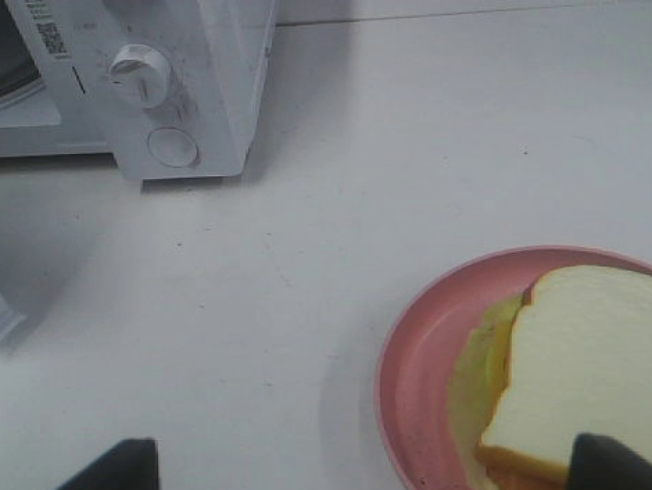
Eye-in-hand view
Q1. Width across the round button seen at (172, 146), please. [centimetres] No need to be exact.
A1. Maybe 4 cm.

